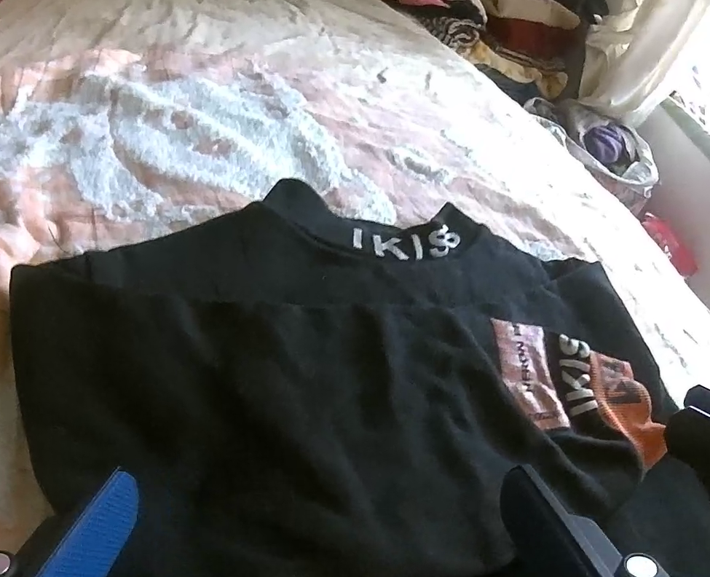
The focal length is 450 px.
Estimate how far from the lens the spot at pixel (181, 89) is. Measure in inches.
From the viewpoint of this photo, the spot at pixel (181, 89) is 14.6in away.
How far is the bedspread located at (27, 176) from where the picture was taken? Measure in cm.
The camera sees the bedspread located at (27, 176) at a depth of 22.4cm.
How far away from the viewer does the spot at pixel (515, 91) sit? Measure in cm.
The range from the camera to the spot at pixel (515, 91) is 147.8cm.
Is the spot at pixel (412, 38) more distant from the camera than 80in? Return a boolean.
False
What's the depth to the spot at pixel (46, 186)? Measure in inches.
The spot at pixel (46, 186) has a depth from the camera of 9.0in.
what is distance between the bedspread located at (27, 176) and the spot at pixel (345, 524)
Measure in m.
distance from the bedspread located at (27, 176) to the spot at pixel (345, 524) is roughly 0.272m
